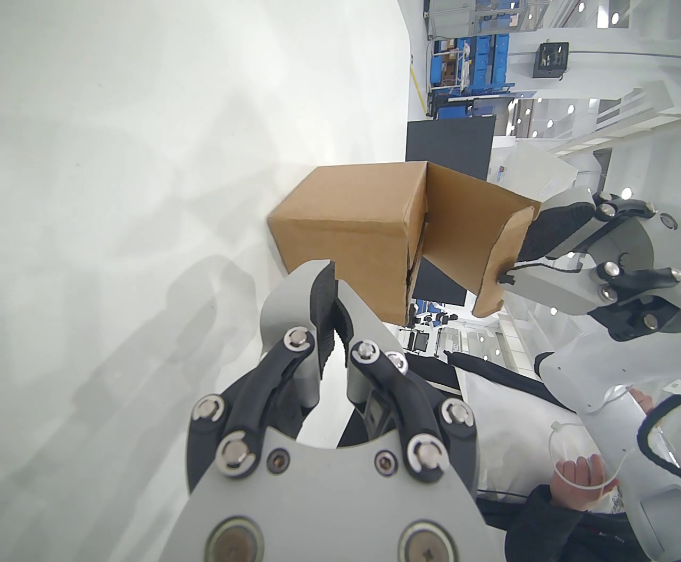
Can you tell how far the point at (x=248, y=272) is from the camera?
Answer:
14cm.
Seen from the camera, which is farther off, the point at (x=528, y=52) or the point at (x=222, y=124)?
Answer:
The point at (x=528, y=52).
camera to the point at (x=578, y=123) longer than camera to the point at (x=364, y=279)?
Answer:
Yes.
